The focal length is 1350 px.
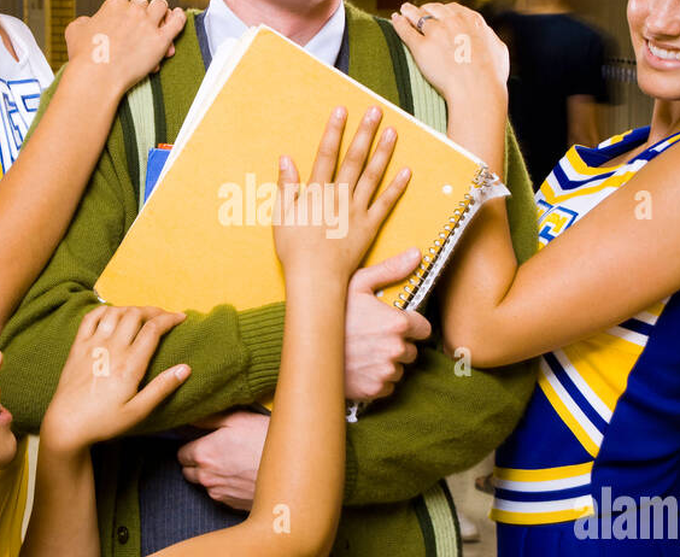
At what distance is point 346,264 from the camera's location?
3.83ft

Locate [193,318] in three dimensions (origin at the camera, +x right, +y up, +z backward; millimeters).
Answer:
(-131, -36, -1201)

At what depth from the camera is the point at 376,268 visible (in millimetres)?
1205

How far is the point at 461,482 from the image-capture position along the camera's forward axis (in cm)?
466

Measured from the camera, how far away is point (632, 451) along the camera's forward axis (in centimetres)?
147

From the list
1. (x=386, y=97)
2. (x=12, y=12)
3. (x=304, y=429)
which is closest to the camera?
(x=304, y=429)

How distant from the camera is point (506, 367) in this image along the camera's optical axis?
135 centimetres

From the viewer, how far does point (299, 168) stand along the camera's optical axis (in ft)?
3.93

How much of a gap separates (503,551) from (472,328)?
0.44 metres

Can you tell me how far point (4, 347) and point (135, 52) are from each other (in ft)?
1.00

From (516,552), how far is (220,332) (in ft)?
1.80

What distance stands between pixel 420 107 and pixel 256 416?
0.35 meters

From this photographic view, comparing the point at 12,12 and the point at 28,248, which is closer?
the point at 28,248

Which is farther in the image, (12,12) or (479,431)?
(12,12)

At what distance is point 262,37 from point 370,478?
41 cm

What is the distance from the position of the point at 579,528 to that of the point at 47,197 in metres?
0.68

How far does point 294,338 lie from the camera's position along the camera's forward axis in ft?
3.76

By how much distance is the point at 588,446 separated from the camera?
1.47 meters

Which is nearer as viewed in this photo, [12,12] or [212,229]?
[212,229]

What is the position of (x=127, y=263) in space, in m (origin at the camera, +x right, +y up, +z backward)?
(-0.19, 0.01, -1.20)

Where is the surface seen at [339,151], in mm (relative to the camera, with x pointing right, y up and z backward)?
(-1, 112, -1187)

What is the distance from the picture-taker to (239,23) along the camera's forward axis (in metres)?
1.34

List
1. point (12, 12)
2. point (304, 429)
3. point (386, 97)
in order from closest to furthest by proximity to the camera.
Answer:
point (304, 429) < point (386, 97) < point (12, 12)
